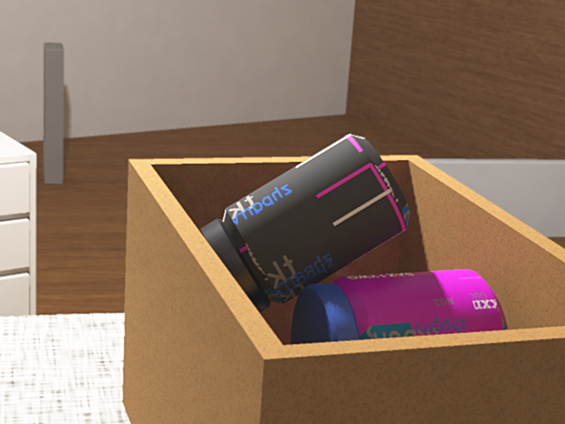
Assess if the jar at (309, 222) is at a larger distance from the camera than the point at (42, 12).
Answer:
no
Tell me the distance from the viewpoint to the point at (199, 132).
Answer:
4.35 meters
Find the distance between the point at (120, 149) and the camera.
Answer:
4.02 meters
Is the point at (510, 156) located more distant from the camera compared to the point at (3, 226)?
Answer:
yes
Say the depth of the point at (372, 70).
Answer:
4.65 meters
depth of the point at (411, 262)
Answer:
0.77 meters
